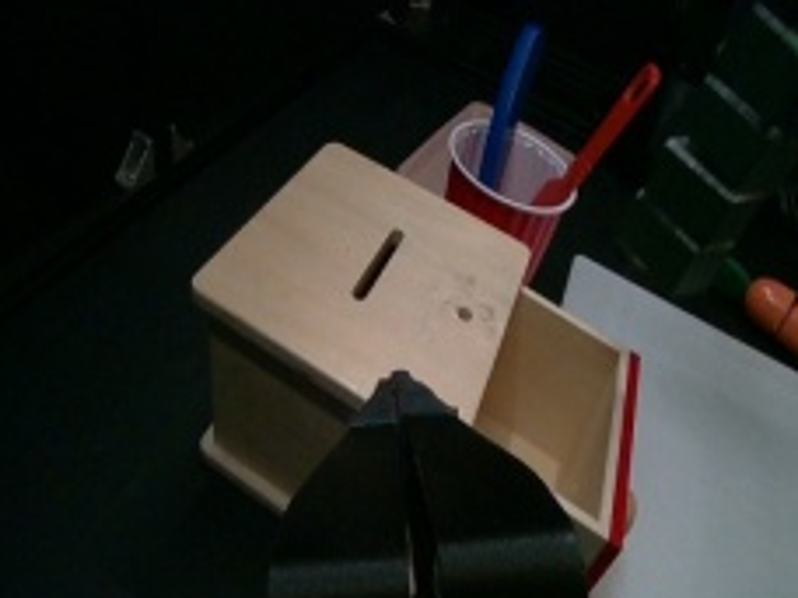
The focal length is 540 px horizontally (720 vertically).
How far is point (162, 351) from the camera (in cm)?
33.9
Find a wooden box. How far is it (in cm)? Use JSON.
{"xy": [351, 274], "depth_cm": 25.7}
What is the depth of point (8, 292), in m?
0.331
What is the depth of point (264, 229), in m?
0.266
